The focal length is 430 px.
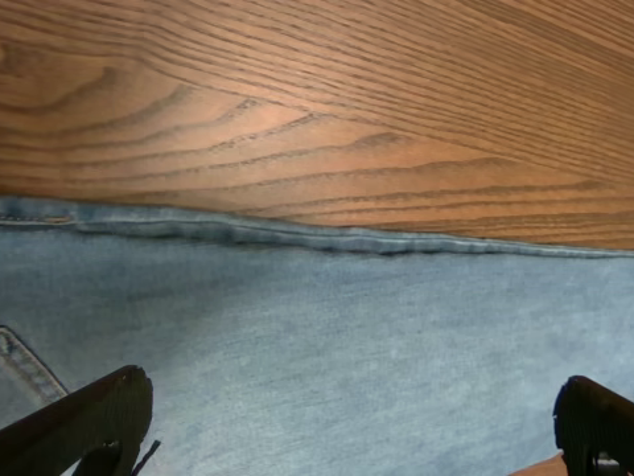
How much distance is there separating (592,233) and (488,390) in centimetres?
15.1

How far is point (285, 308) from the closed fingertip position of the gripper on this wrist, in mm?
156

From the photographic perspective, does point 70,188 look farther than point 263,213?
No

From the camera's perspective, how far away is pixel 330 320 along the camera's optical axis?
0.260 m

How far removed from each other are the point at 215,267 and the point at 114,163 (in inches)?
2.71

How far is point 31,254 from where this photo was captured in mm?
203

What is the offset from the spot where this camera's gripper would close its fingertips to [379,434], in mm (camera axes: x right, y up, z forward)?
(35, -101, 197)

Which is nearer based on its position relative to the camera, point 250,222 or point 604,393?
point 604,393

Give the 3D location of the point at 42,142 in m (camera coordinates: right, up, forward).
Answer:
(-0.117, 0.041, 0.195)

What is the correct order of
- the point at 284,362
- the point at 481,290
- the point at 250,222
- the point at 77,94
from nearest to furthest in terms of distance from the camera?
the point at 77,94 → the point at 250,222 → the point at 284,362 → the point at 481,290

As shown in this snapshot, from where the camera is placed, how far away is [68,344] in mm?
216

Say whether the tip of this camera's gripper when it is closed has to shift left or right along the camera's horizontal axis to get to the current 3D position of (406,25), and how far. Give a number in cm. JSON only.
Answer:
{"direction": "right", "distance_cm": 4.3}

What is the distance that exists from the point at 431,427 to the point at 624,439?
0.859 feet

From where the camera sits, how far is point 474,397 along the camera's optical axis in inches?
12.39

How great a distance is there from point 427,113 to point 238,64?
4.41 inches

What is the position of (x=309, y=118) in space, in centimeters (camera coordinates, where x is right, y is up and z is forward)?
(-0.3, 6.4, 23.1)

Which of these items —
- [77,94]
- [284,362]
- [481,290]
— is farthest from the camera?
[481,290]

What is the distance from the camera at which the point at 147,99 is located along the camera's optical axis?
0.205 m

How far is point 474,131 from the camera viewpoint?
268 millimetres

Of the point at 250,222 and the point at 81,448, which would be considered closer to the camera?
the point at 81,448

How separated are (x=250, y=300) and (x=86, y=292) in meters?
0.078

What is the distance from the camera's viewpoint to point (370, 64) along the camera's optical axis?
23.6cm

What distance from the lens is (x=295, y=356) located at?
0.257 m

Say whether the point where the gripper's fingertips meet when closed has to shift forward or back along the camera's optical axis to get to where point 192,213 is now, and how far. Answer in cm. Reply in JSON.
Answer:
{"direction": "forward", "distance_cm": 12.7}

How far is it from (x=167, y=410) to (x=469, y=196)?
22.1cm

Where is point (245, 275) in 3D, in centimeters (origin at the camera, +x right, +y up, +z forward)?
(-3.8, -2.0, 23.7)

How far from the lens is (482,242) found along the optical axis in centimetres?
28.8
